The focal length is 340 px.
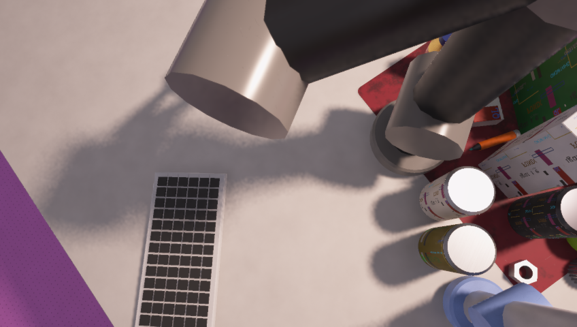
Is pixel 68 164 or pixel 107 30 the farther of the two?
pixel 107 30

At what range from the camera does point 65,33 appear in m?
0.712

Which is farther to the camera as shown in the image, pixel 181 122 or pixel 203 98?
pixel 181 122

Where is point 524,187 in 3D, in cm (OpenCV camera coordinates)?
(35.1, 3.6, 50.4)

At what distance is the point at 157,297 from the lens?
55.4cm

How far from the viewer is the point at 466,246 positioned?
0.434 meters

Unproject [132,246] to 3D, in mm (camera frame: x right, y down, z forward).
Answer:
(-274, 145, 594)

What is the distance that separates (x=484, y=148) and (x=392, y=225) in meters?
0.204

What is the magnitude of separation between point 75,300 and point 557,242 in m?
1.523

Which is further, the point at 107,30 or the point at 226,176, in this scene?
the point at 107,30

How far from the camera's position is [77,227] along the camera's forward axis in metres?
0.611

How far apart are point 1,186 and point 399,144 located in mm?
1692

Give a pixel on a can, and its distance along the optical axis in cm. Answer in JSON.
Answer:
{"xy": [458, 248], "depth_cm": 43.4}

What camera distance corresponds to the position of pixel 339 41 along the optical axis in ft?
0.705

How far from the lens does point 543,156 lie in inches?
17.04

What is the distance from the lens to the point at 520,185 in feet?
1.676

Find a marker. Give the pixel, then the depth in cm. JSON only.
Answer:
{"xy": [496, 140], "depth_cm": 56.9}

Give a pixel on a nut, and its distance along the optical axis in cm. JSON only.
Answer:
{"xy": [529, 269], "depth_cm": 52.3}

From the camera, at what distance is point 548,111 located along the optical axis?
508mm

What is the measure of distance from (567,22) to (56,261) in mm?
1652
